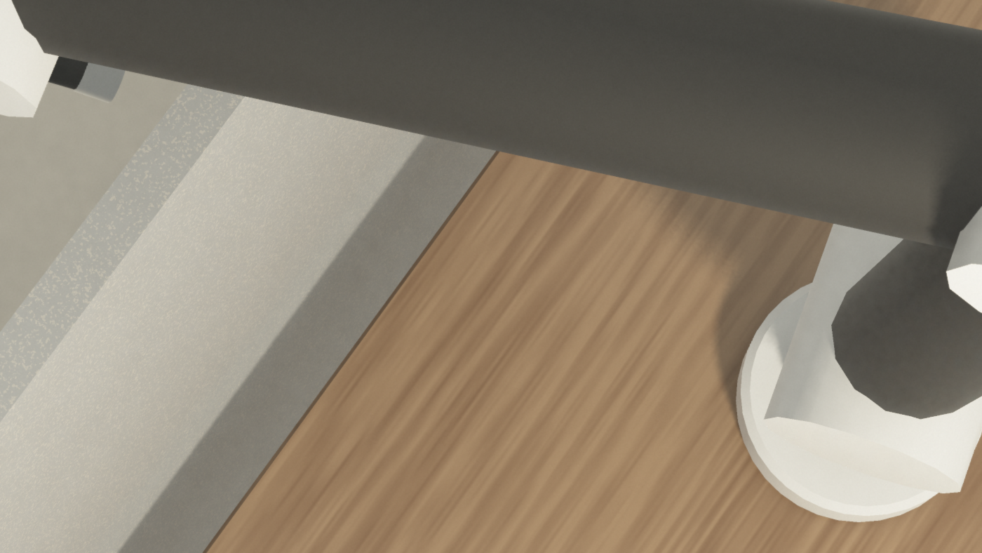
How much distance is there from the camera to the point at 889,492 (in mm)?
1276

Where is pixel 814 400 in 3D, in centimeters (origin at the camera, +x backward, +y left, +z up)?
(-113.8, -13.3, -5.1)

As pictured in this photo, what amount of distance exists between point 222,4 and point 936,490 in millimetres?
451

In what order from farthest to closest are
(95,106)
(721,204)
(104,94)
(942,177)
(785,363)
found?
(95,106)
(721,204)
(104,94)
(785,363)
(942,177)

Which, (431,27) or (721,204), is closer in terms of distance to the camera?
(431,27)

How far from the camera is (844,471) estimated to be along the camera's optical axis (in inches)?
50.31

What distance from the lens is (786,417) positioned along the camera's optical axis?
3.763ft

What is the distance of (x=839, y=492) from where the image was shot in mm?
1276

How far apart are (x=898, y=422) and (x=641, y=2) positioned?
1.125 feet

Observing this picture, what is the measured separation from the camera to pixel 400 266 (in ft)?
5.176

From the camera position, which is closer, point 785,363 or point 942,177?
point 942,177

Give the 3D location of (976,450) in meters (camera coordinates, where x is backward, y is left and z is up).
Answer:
(-1.314, -0.231, -0.083)

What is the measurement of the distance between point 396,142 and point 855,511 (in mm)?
281

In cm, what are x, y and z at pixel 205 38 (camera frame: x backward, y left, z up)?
(-88.1, 9.1, 7.6)

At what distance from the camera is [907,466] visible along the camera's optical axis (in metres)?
1.152

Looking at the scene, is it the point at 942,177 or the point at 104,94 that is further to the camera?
the point at 104,94

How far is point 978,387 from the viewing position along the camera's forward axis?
103.4 centimetres

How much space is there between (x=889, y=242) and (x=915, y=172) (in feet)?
1.121

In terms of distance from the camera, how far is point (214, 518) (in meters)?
1.544

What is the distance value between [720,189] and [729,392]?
1.596ft

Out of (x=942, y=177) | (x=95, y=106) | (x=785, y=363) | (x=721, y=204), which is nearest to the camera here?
(x=942, y=177)

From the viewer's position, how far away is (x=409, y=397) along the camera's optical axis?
1.321 metres

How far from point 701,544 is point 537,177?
0.636 feet
